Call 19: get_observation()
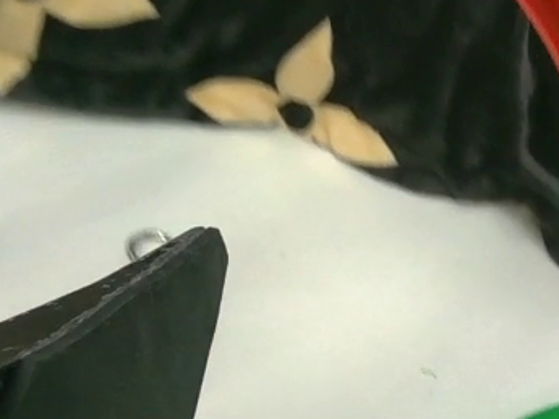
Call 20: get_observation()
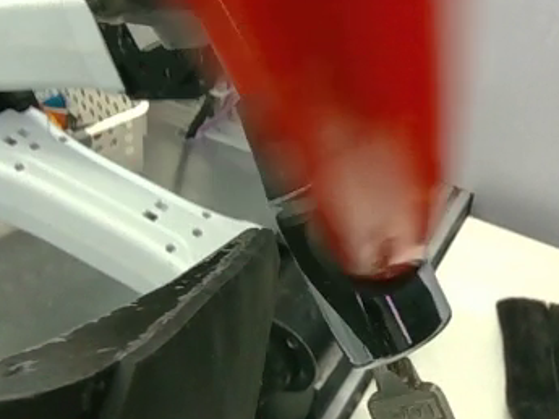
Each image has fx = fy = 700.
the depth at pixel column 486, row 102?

640 mm

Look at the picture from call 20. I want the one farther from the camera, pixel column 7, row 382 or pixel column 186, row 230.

pixel column 186, row 230

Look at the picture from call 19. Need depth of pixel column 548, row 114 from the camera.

452 mm

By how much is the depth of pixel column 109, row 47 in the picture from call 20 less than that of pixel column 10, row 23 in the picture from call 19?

158 mm

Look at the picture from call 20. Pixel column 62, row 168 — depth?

459 mm

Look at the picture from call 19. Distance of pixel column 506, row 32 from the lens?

437 mm

